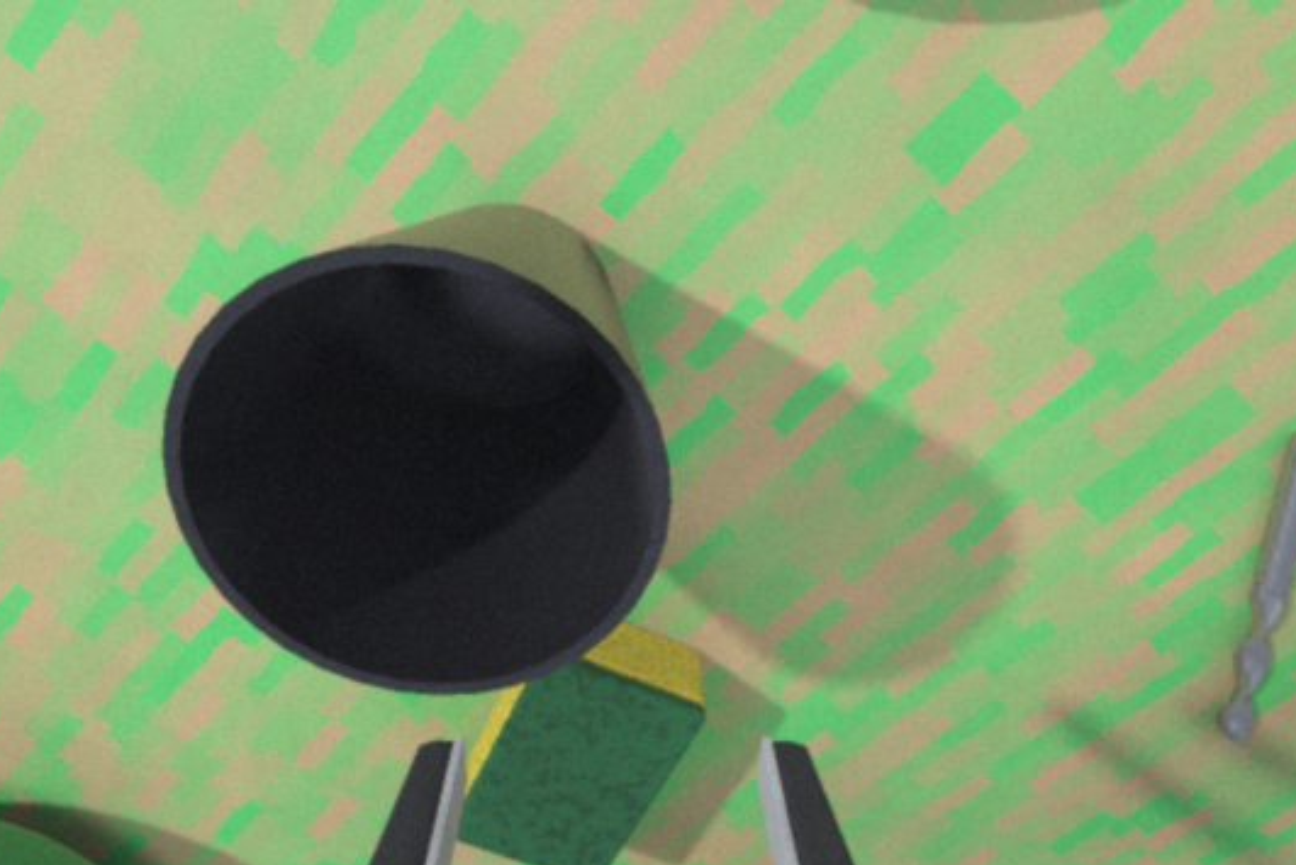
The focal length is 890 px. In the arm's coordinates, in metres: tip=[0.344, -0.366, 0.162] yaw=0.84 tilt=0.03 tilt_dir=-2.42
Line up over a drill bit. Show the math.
Drill bit: pixel (1275, 573)
Spot straight below the gripper: (624, 486)
Offset right in the image ≈ 0.205 m
Offset up in the image ≈ -0.066 m
Image right, in the arm's axes = (cos(yaw), sin(yaw)) = (cos(0.84), sin(0.84)) = (0.667, 0.745)
Image up, in the arm's axes = (-sin(yaw), cos(yaw)) = (-0.745, 0.667)
Move = offset right * image right + offset up * image up = 0.205 * (0.667, 0.745) + (-0.066) * (-0.745, 0.667) = (0.186, 0.109) m
New position = tip + move = (0.344, -0.366) + (0.186, 0.109) = (0.530, -0.257) m
Distance to move = sqrt(0.186^2 + 0.109^2) = 0.216 m
Already lined up (within 0.02 m)? 0.216 >= 0.02, so no
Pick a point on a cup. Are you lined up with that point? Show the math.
Cup: pixel (425, 454)
Spot straight below the gripper: (624, 486)
Offset right in the image ≈ -0.054 m
Offset up in the image ≈ -0.015 m (measured parallel to the ground, though from here the point appears above the landing spot)
Image right, in the arm's axes = (cos(yaw), sin(yaw)) = (cos(0.84), sin(0.84)) = (0.667, 0.745)
Image up, in the arm's axes = (-sin(yaw), cos(yaw)) = (-0.745, 0.667)
Move = offset right * image right + offset up * image up = -0.054 * (0.667, 0.745) + (-0.015) * (-0.745, 0.667) = (-0.025, -0.050) m
New position = tip + move = (0.344, -0.366) + (-0.025, -0.050) = (0.319, -0.416) m
Distance to move = sqrt((-0.025)^2 + (-0.050)^2) = 0.056 m
Lined up (within 0.02 m)? 0.056 >= 0.02, so no
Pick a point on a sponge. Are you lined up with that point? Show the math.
Sponge: pixel (583, 754)
Spot straight below the gripper: (624, 486)
Offset right in the image ≈ -0.013 m
Offset up in the image ≈ -0.123 m
Image right, in the arm's axes = (cos(yaw), sin(yaw)) = (cos(0.84), sin(0.84)) = (0.667, 0.745)
Image up, in the arm's axes = (-sin(yaw), cos(yaw)) = (-0.745, 0.667)
Move = offset right * image right + offset up * image up = -0.013 * (0.667, 0.745) + (-0.123) * (-0.745, 0.667) = (0.083, -0.092) m
New position = tip + move = (0.344, -0.366) + (0.083, -0.092) = (0.427, -0.458) m
Distance to move = sqrt(0.083^2 + (-0.092)^2) = 0.124 m
Lined up (within 0.02 m)? 0.124 >= 0.02, so no
